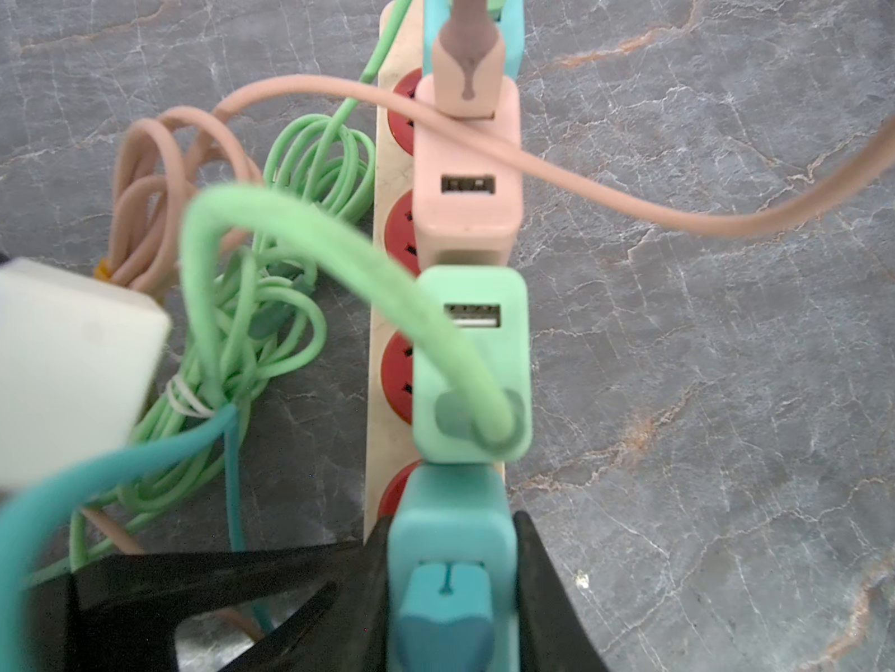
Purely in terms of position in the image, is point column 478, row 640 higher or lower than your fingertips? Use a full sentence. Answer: Point column 478, row 640 is lower in the image.
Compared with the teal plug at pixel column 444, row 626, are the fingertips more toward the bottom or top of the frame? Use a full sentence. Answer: The fingertips are nearer the top of the frame than the teal plug at pixel column 444, row 626.
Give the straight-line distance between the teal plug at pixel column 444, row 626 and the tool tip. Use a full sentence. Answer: From the end effector fingertips to the teal plug at pixel column 444, row 626 it is 3.4 cm.
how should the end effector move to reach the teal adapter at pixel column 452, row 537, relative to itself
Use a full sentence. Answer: To touch the teal adapter at pixel column 452, row 537, the robot must shift its gripper 0.1 cm to the right, 2.3 cm up and 1.5 cm back.
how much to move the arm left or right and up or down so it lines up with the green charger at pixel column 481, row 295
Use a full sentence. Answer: Centering the claw on the green charger at pixel column 481, row 295 means moving it 0.7 cm to the right and 5.7 cm up.
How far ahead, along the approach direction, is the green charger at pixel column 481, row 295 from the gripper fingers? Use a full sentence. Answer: Along the tool axis, the green charger at pixel column 481, row 295 sits beyond the tool tip by 1.3 cm.
